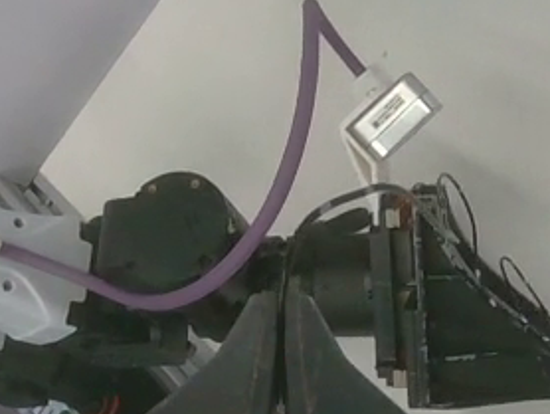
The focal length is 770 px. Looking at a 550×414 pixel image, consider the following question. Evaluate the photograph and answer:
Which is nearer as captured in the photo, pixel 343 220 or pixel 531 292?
pixel 343 220

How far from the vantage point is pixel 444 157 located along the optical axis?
22.20 inches

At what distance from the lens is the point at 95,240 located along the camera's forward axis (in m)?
0.419

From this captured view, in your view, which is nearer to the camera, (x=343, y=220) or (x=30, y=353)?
(x=343, y=220)

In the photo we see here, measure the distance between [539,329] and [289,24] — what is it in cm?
41.2

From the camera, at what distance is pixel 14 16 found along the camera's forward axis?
785 mm

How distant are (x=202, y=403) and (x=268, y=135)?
0.581 m

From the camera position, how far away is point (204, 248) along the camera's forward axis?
1.203 ft

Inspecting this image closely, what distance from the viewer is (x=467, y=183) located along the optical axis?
21.48 inches

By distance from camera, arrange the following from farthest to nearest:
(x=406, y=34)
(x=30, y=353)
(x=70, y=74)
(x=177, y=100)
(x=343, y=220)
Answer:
(x=70, y=74), (x=177, y=100), (x=406, y=34), (x=30, y=353), (x=343, y=220)

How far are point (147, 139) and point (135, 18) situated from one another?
0.605 feet

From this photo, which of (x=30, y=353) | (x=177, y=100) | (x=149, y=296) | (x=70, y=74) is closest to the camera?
(x=149, y=296)

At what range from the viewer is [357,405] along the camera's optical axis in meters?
0.089

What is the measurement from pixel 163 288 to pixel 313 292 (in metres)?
0.079

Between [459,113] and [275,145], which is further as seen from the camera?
[275,145]

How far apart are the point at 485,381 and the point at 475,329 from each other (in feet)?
0.083

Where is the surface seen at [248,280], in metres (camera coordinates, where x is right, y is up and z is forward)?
(-0.013, -0.037, 0.386)

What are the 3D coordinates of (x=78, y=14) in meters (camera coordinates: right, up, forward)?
(-0.209, 0.204, 0.826)

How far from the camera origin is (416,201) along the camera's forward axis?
1.226 ft

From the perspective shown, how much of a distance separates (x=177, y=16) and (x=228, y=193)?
230 mm

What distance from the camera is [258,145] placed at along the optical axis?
66.7cm

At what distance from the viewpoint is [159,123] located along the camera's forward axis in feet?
2.448

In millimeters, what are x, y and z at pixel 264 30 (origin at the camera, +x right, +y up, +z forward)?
(-10, 162, 717)
